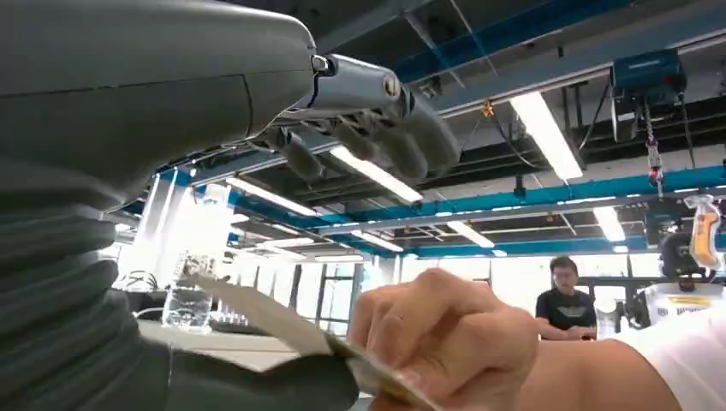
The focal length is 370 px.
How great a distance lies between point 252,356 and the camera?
44.3cm

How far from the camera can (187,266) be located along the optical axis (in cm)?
53.4

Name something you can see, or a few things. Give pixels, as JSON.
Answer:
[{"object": "card", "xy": [292, 330]}]
